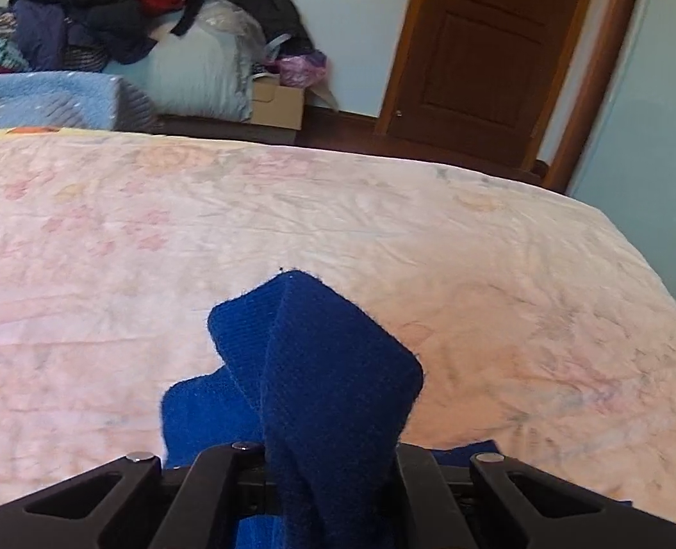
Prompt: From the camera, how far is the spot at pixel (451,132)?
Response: 239.6 cm.

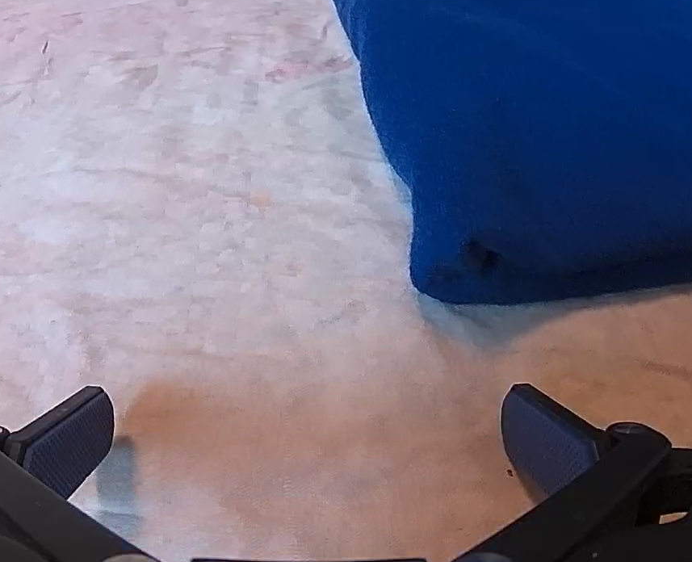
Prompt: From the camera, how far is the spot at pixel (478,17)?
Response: 24.1 cm.

